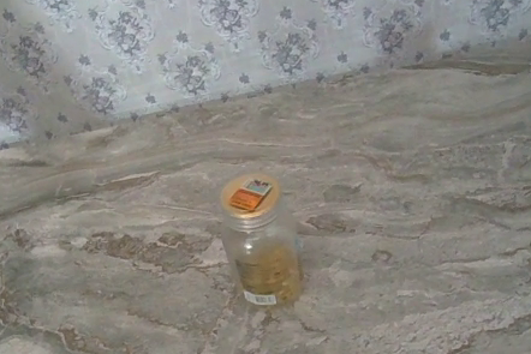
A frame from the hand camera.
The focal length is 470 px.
Input: Along the viewing direction, how far away is the labelled jar? Round it.
Output: ~29 centimetres
Input: Let's figure out how wide the labelled jar is. Round it.
Output: ~5 centimetres
